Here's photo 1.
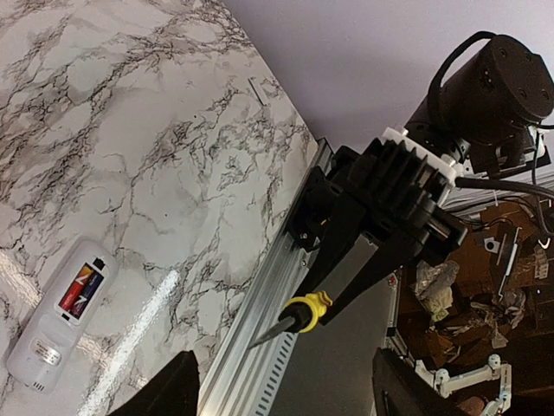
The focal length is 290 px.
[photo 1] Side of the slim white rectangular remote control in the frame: left.
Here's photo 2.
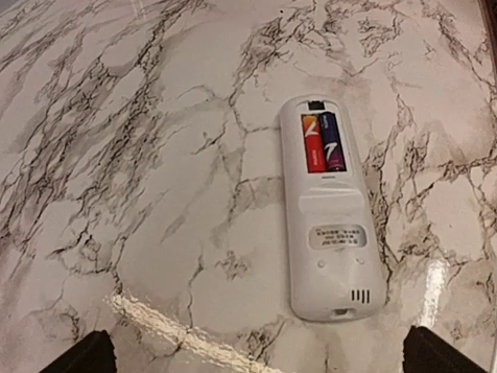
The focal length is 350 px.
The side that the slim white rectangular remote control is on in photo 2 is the right.
